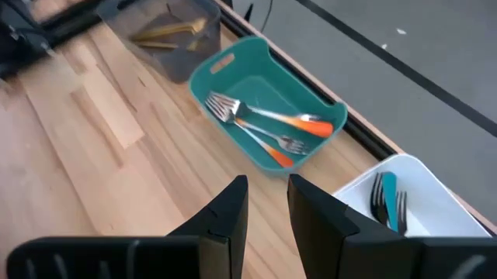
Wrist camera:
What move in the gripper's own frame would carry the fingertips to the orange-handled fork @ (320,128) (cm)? 9.3 cm to the right, then 5.2 cm down, then 24.1 cm forward
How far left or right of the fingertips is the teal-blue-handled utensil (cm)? 17.8 cm to the right
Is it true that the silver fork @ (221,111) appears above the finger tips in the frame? yes
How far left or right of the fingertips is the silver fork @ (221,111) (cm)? 5.2 cm to the left
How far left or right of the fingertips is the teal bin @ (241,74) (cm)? 2.0 cm to the left
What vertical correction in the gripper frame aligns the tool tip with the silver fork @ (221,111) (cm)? 4.6 cm down
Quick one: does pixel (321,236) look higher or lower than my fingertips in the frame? lower
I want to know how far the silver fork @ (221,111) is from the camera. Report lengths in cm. approx. 41.6 cm
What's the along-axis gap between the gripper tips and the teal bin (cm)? approx. 35.3 cm
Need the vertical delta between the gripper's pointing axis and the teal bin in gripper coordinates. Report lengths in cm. 1.1 cm up
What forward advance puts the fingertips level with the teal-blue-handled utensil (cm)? approx. 19.5 cm
